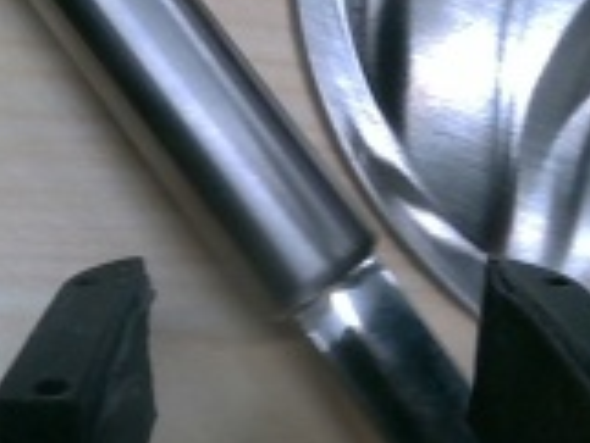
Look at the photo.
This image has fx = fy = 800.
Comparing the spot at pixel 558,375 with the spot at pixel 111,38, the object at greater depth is the spot at pixel 111,38.
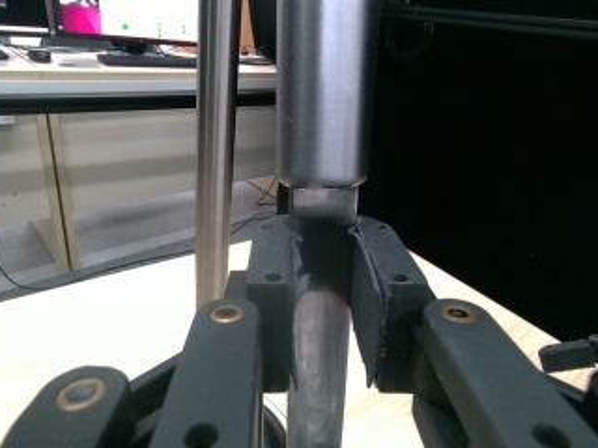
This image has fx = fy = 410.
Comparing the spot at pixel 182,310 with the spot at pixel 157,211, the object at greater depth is the spot at pixel 157,211.
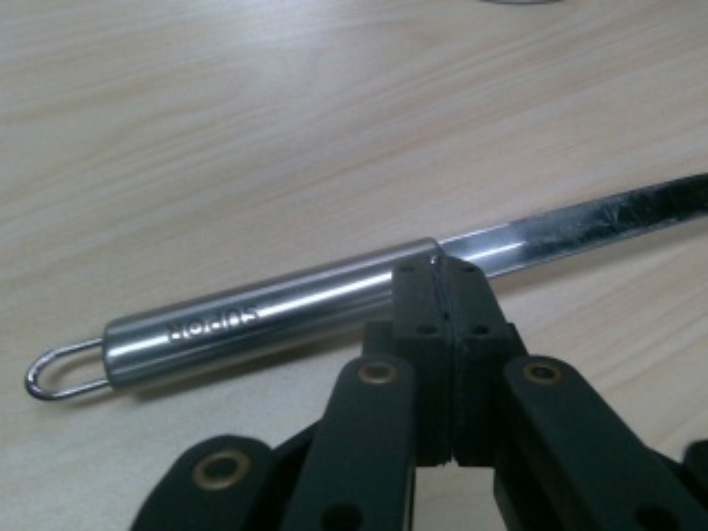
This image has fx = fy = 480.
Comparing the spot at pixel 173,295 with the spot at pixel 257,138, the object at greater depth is the spot at pixel 257,138.
